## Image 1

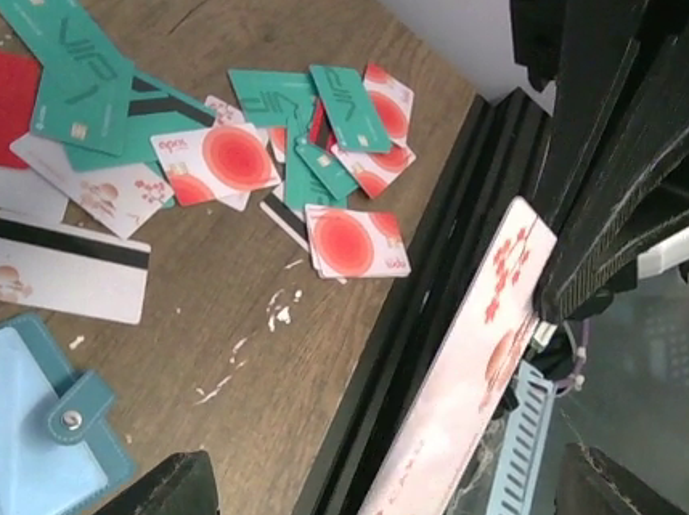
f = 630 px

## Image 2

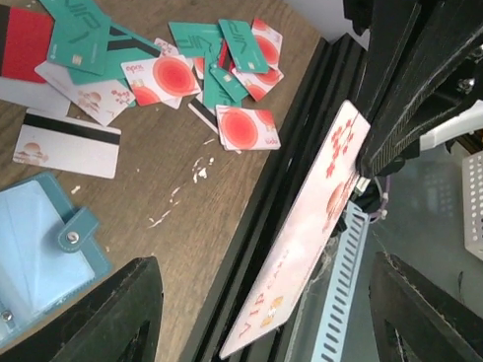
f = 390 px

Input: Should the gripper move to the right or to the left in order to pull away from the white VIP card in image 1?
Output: Right
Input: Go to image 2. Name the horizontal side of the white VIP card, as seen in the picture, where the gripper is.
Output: Right
